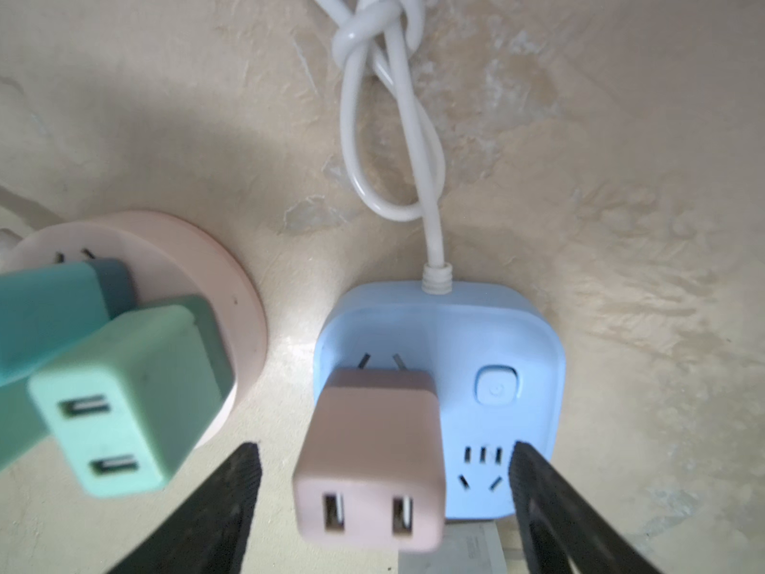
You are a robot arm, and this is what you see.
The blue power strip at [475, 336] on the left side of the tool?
no

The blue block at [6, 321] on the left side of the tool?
yes

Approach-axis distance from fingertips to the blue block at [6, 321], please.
7mm

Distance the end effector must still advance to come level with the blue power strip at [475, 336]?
37mm

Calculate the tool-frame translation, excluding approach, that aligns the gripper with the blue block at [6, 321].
left: 92mm, up: 44mm

